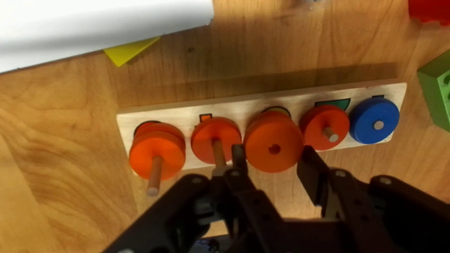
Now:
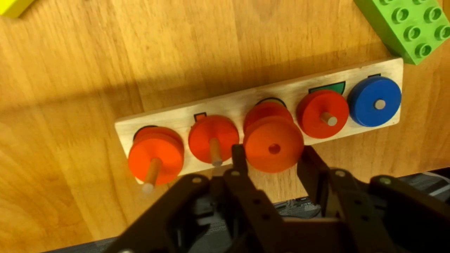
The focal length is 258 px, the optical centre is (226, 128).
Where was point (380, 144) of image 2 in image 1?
hidden
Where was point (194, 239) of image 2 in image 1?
on the gripper
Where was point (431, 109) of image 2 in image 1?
out of view
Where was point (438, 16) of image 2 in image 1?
out of view
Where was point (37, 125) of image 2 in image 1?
[119, 152]
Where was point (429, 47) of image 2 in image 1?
out of view
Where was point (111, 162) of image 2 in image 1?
hidden
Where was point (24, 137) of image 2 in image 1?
[104, 161]
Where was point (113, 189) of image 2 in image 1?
hidden
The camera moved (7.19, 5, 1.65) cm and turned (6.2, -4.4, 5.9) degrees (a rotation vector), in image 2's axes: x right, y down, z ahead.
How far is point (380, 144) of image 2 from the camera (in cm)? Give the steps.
Match in image 1: hidden, so can't triangulate
Estimated depth ≈ 22.3 cm
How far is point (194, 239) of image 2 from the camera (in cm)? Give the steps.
Match in image 1: it moves with the camera, so can't triangulate
Estimated depth ≈ 11.4 cm
